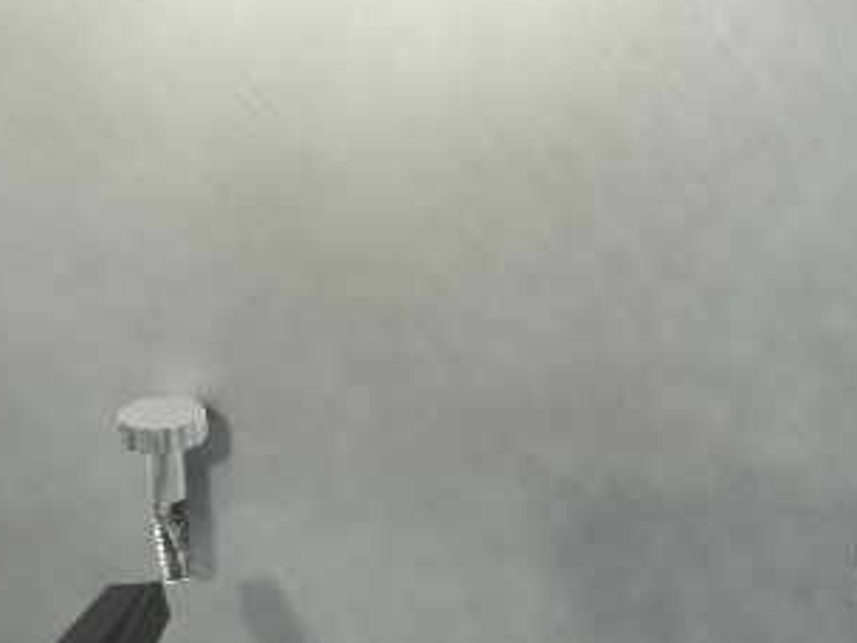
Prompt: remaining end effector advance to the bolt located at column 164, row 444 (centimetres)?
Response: 2 centimetres

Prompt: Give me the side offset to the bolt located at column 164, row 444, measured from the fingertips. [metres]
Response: left 0.06 metres

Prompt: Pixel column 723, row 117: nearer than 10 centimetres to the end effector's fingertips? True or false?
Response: true

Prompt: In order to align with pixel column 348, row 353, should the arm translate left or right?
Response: left

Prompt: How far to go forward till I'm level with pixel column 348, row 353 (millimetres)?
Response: 30 millimetres

